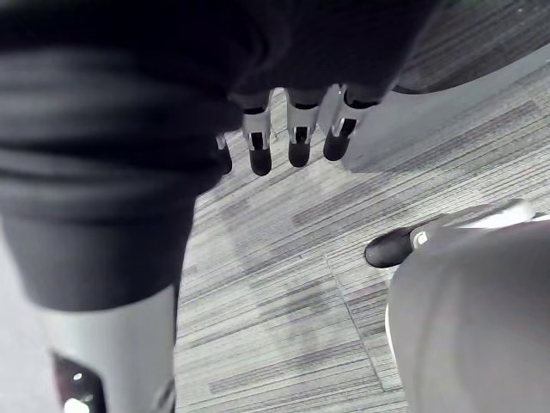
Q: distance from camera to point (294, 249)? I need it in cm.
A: 69.4 cm from the camera.
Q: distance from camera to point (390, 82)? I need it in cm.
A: 8.9 cm from the camera.
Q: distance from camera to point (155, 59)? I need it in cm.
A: 4.7 cm from the camera.
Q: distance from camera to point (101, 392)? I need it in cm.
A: 6.4 cm from the camera.
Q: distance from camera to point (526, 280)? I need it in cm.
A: 14.0 cm from the camera.
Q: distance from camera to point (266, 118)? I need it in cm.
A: 14.5 cm from the camera.
